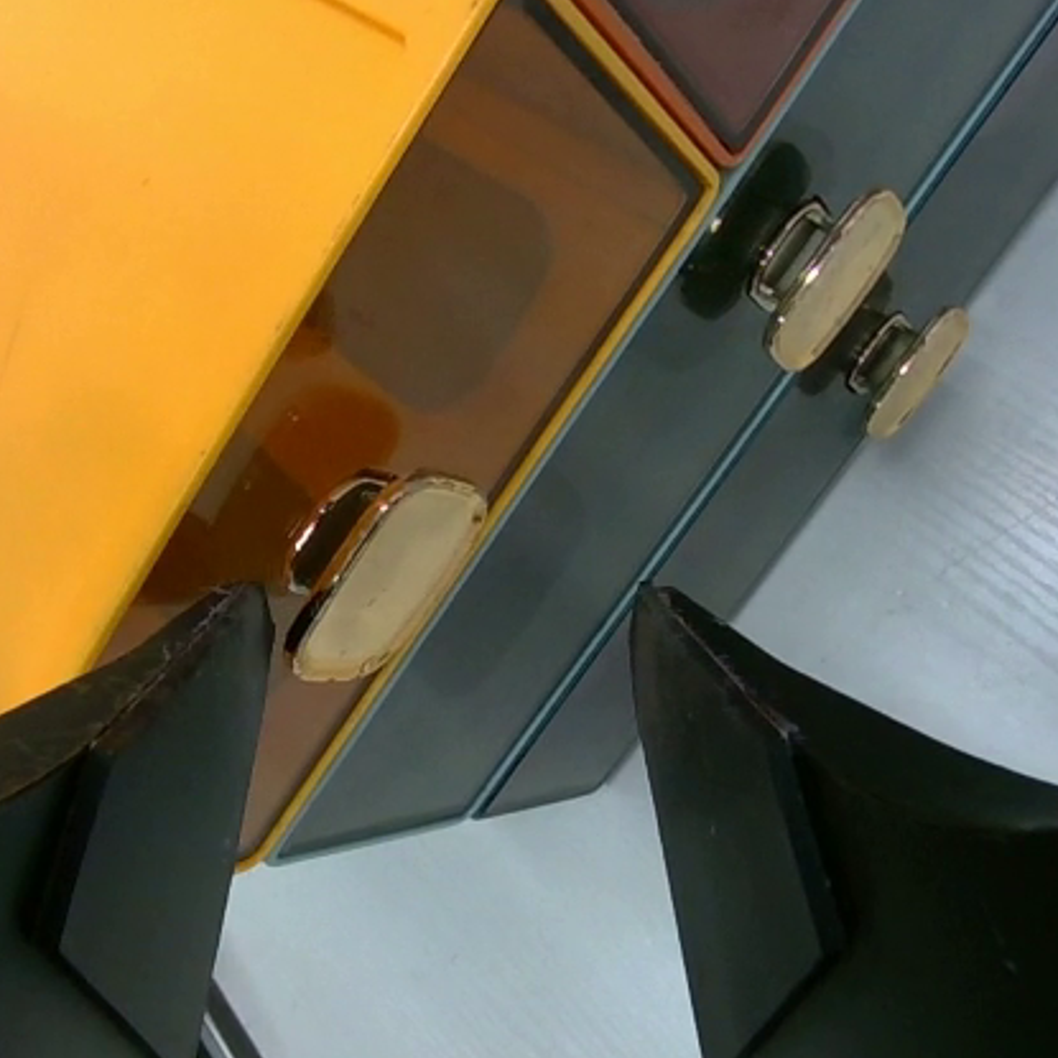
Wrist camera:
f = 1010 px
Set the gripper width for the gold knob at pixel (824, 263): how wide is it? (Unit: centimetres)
Close to 3.4 cm.
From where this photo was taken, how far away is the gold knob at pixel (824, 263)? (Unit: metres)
The gold knob at pixel (824, 263) sits about 0.194 m away.
